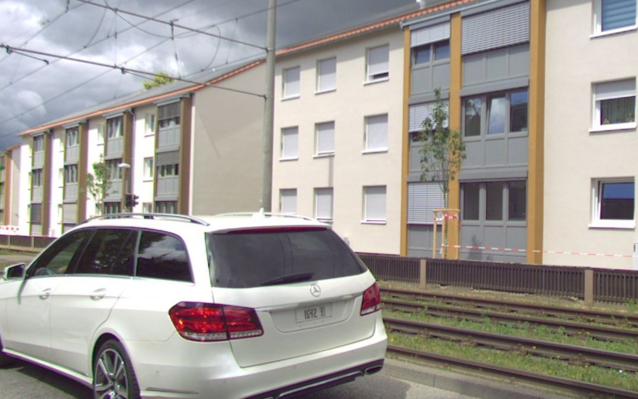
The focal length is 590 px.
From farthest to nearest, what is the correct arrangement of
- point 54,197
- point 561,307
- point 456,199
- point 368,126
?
point 54,197 → point 368,126 → point 456,199 → point 561,307

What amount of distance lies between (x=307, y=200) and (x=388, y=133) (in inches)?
203

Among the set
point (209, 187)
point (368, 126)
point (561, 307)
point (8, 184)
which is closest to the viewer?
point (561, 307)

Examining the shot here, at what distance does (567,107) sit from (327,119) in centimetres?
1057

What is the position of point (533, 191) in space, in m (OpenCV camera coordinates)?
(6.28, -0.22, 16.69)

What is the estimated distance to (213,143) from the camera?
33555 millimetres

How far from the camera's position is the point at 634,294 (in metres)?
9.67

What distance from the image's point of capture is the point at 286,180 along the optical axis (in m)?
26.6

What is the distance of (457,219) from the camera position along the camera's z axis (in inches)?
640

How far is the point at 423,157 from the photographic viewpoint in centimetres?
2010

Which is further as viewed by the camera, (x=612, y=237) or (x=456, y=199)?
(x=456, y=199)

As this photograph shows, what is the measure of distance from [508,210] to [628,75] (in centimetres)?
503

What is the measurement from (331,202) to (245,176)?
446 inches

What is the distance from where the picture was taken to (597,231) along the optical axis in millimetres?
15622

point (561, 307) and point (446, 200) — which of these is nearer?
point (561, 307)

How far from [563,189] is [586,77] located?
3.18 meters

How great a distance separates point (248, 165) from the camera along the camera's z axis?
34.9 metres

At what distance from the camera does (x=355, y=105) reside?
2340 cm

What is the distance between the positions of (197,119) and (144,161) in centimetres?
612

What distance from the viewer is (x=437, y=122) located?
55.3 ft

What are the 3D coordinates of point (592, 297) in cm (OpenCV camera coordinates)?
(499, 174, 1027)

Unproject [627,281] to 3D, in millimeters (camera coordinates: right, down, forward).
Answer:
(5420, 1414, 9776)

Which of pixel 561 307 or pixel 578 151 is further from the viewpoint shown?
pixel 578 151
